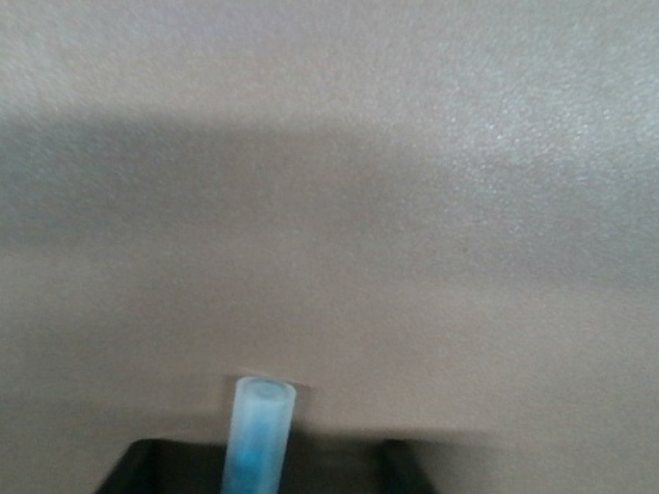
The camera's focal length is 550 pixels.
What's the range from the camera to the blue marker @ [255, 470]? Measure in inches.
5.4 in
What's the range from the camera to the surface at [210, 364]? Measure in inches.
5.6 in
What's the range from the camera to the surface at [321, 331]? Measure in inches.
5.5 in
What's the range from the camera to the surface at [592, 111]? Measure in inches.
5.1 in
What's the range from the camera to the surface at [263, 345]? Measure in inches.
5.6 in
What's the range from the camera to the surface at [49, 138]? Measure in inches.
5.2 in
